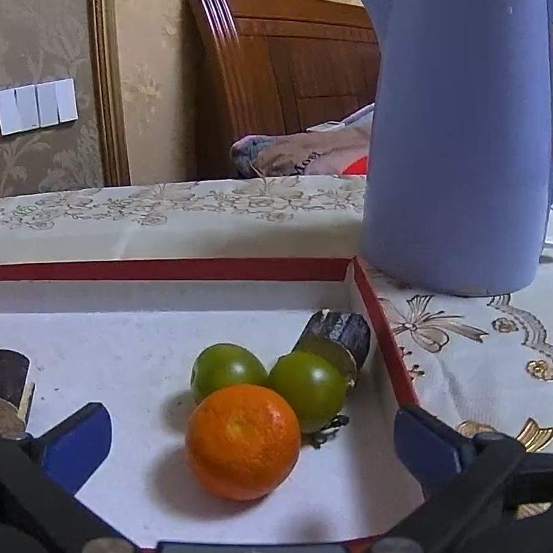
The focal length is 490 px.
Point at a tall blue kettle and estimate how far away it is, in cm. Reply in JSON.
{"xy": [466, 179], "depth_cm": 30.2}
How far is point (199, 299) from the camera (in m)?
0.30
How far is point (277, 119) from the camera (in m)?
1.24
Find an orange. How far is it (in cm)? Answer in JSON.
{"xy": [242, 435], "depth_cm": 17.0}
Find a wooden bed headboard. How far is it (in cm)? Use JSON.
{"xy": [283, 63], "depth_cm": 124.4}
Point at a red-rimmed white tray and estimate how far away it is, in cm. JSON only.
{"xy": [117, 333], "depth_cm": 28.7}
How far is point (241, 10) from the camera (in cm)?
114.0
